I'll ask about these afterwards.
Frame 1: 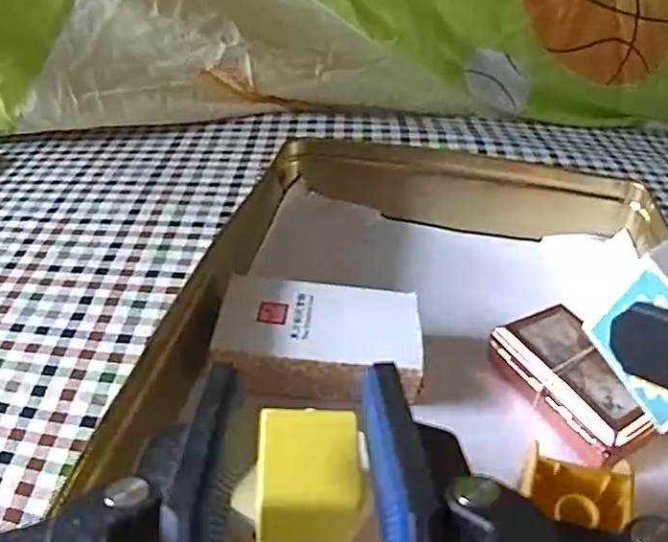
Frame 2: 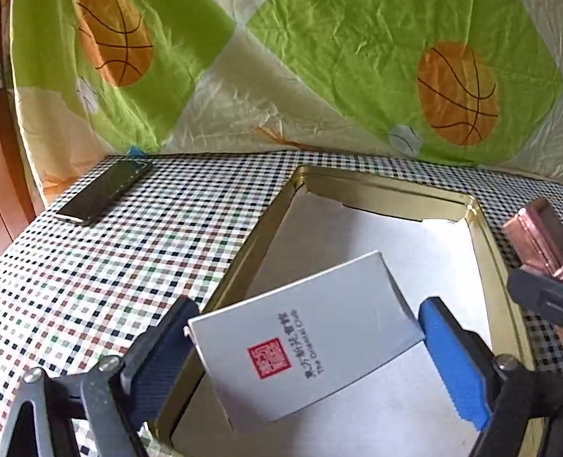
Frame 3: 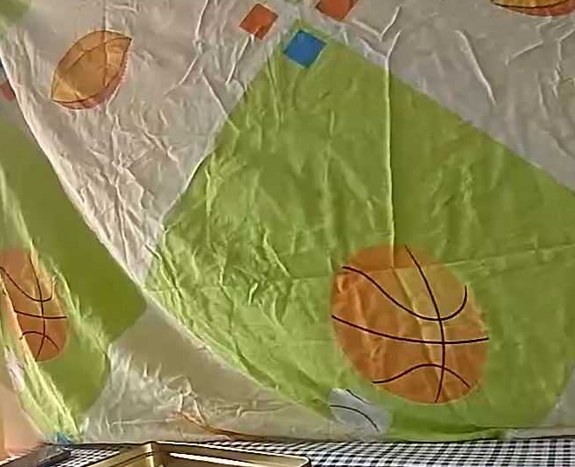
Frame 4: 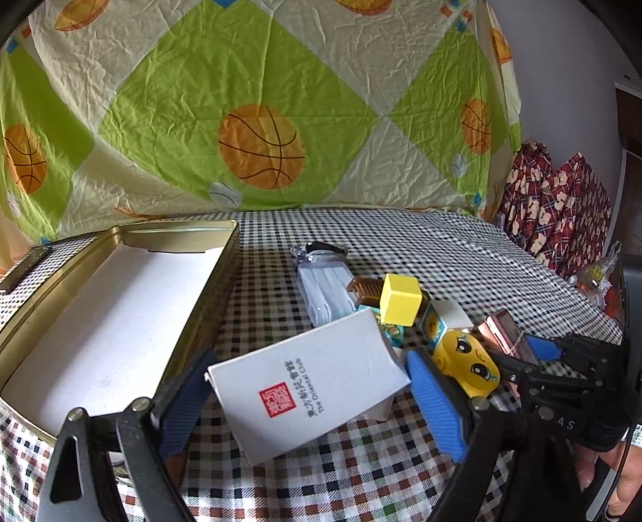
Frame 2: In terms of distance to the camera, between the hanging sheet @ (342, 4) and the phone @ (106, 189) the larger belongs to the phone.
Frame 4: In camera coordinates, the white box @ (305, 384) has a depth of 0.088 meters.
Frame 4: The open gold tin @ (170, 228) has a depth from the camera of 0.297 meters.
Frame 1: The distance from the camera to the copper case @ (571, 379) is 0.206 meters.
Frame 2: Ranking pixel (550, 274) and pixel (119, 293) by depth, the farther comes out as pixel (119, 293).
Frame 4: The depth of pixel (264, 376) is 0.086 meters.
